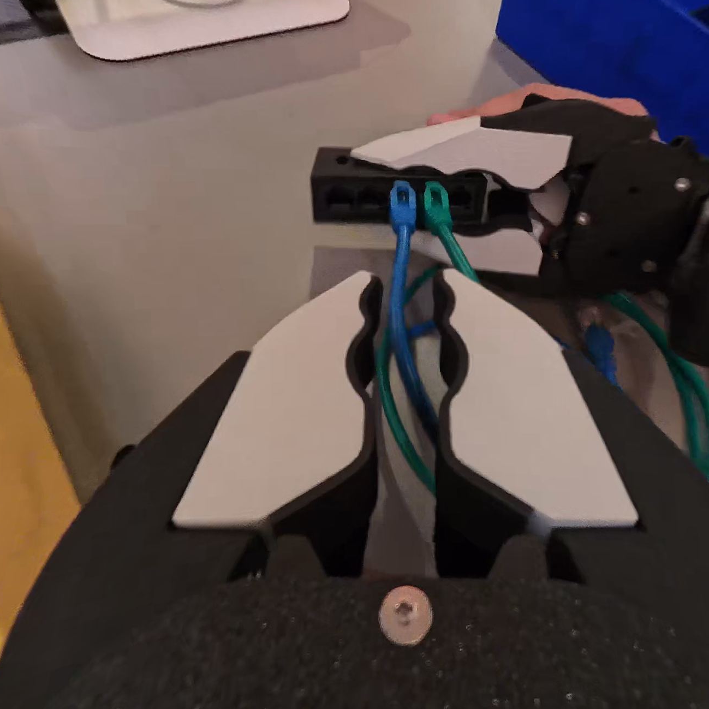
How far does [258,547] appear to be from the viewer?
0.07 metres

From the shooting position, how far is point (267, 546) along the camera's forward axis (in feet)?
0.22

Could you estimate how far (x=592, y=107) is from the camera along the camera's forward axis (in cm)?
16.2

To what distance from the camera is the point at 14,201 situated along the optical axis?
0.29 meters

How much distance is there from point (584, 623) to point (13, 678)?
0.204 feet

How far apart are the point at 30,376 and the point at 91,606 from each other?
22.7 centimetres

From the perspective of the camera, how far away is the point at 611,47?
0.29 m

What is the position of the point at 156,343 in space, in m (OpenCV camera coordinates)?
(-0.104, -0.008, 0.256)

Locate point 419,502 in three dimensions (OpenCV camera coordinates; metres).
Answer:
(0.035, 0.073, 0.227)

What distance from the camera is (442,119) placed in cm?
21.3

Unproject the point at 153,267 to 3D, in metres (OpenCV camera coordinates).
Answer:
(-0.115, -0.053, 0.273)

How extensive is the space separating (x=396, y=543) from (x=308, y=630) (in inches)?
7.11

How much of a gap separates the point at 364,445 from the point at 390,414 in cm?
16.1

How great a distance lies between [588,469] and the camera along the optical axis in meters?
0.07

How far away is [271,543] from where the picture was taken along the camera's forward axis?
6.7 centimetres

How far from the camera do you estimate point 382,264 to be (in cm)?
28.0
